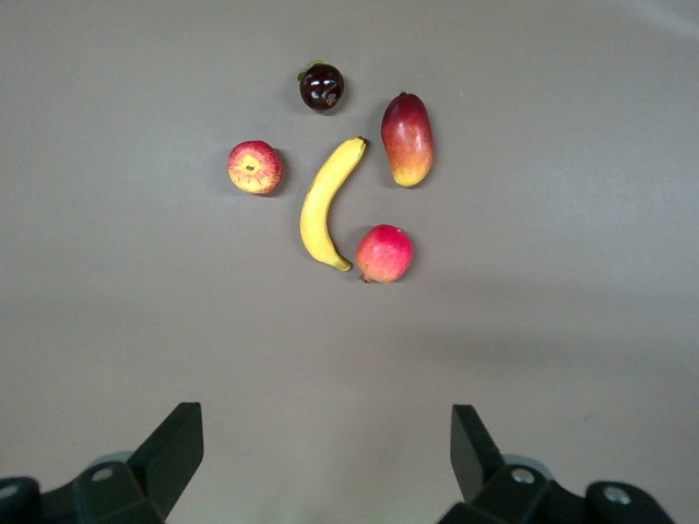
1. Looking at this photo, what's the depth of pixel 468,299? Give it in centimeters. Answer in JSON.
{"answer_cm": 63.5}
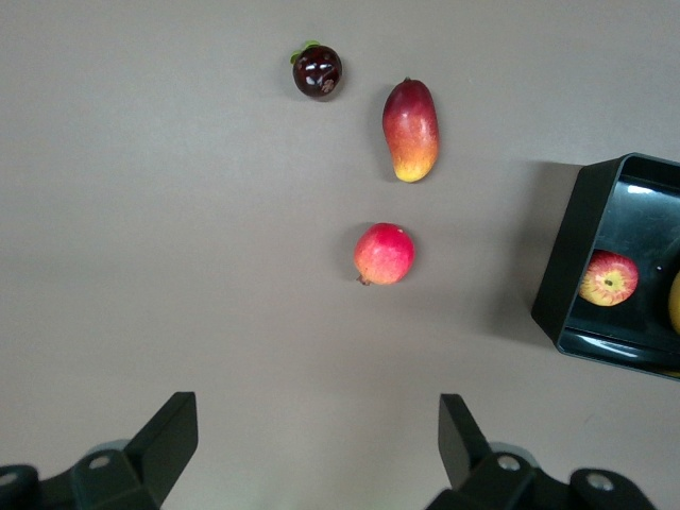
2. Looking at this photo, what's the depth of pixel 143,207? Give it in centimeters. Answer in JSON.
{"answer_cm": 57.8}
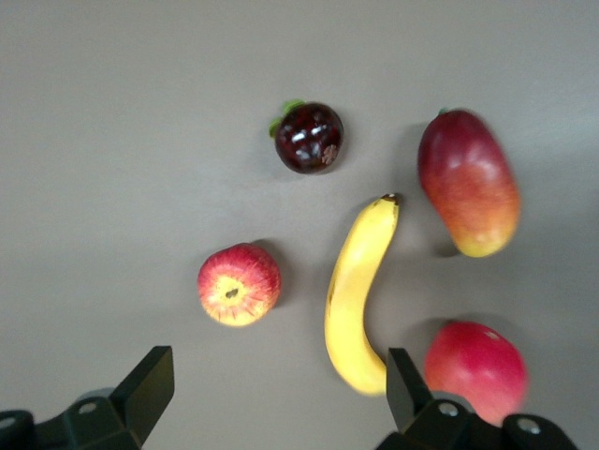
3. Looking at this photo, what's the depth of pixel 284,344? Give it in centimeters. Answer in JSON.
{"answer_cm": 37.1}
